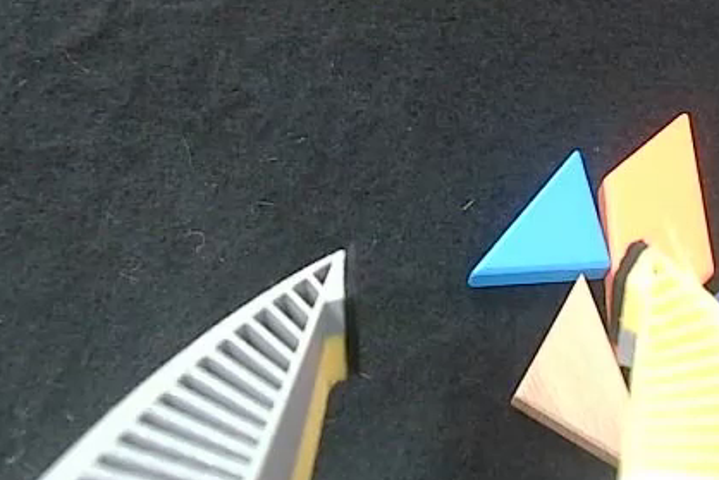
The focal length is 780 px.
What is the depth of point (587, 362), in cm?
17.5
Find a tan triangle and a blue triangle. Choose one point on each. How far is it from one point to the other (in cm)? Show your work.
Tan triangle: pixel (573, 391), depth ≈ 17.2 cm
Blue triangle: pixel (554, 241), depth ≈ 18.9 cm
Difference across the image ≈ 3.1 cm
Depth difference = 18.9 − 17.2 = 1.7 cm
Straight-line distance = √(difference across the image² + depth difference²) = √(3.1² + 1.7²) = 3.5 cm
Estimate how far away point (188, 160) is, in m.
0.20
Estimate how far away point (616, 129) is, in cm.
21.9
